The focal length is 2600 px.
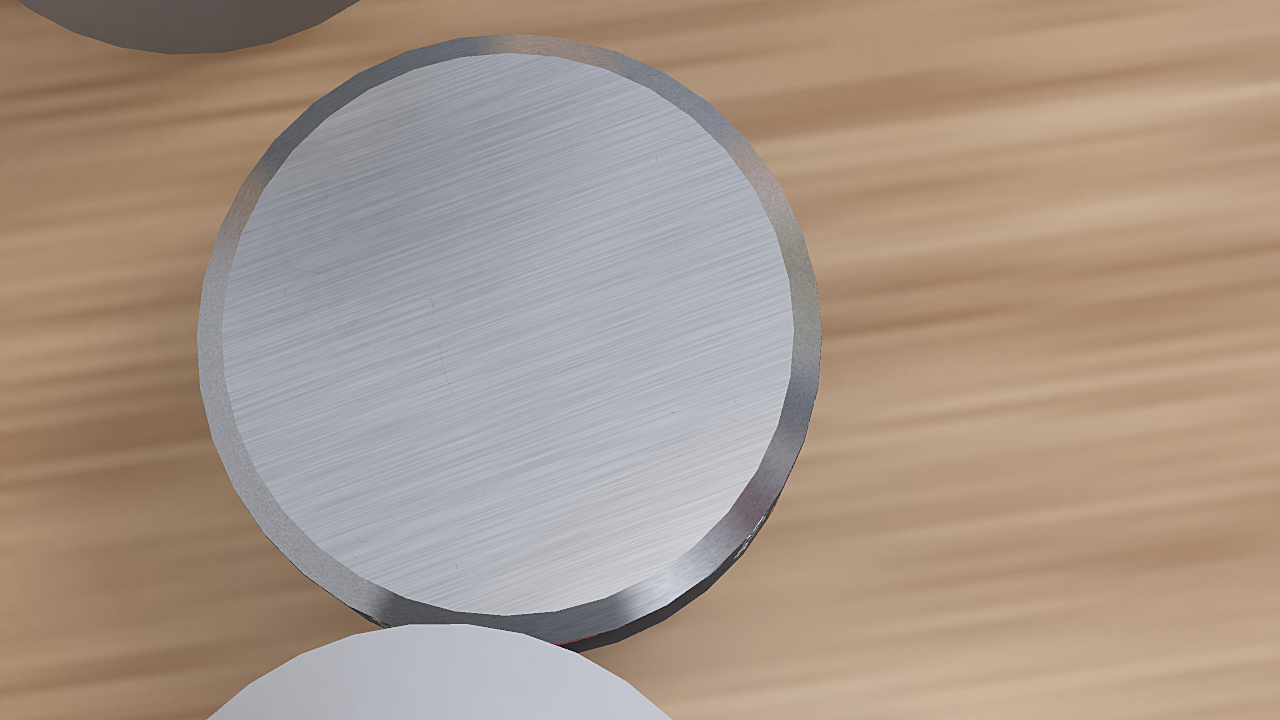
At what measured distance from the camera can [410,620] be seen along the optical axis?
0.345 m

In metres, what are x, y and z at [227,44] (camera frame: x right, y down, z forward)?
(-0.062, -0.047, 0.389)

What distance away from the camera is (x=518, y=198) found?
0.352m

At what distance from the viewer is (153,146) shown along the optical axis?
39.0cm

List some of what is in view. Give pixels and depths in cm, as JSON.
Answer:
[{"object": "can", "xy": [511, 341], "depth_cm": 34.9}]

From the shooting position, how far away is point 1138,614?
1.238 ft

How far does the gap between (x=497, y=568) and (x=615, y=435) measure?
0.93 inches

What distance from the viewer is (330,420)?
0.347m

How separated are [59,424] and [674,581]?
99 millimetres

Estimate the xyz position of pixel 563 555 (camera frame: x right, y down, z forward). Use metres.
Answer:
(-0.010, 0.026, 0.344)

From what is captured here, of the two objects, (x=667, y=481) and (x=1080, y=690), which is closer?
(x=667, y=481)

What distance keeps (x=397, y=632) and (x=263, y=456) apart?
80 millimetres

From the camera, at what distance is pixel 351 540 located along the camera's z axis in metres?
0.344

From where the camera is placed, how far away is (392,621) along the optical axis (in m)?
0.346

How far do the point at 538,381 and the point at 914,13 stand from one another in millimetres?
90

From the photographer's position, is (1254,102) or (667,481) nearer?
(667,481)

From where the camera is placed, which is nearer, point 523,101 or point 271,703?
point 271,703

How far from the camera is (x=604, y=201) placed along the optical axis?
0.352 meters
